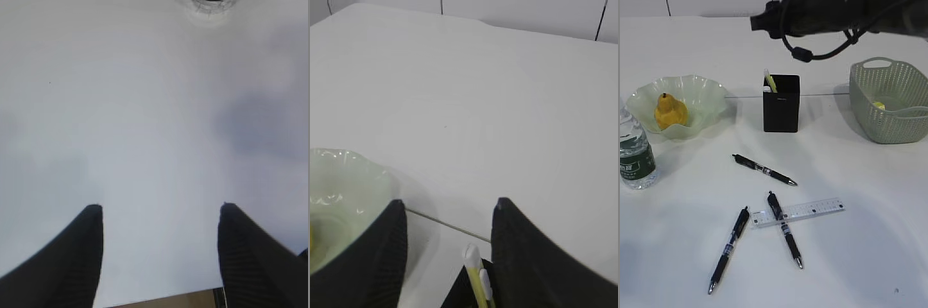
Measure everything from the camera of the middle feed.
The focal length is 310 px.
> Which one is less deep in the scene, the yellow utility knife at (x=474, y=277) or the spot at pixel (x=340, y=263)?
the spot at pixel (x=340, y=263)
> Which one is less deep in the scene, the spot at pixel (x=384, y=24) or the spot at pixel (x=507, y=222)?
the spot at pixel (x=507, y=222)
> Which one is less deep in the scene, the spot at pixel (x=428, y=289) or the spot at pixel (x=493, y=115)?
the spot at pixel (x=428, y=289)
> What's the as-the-crow-flies distance from the spot at pixel (x=493, y=115) to the yellow utility knife at (x=474, y=277)? Roughly is fine.
338 mm
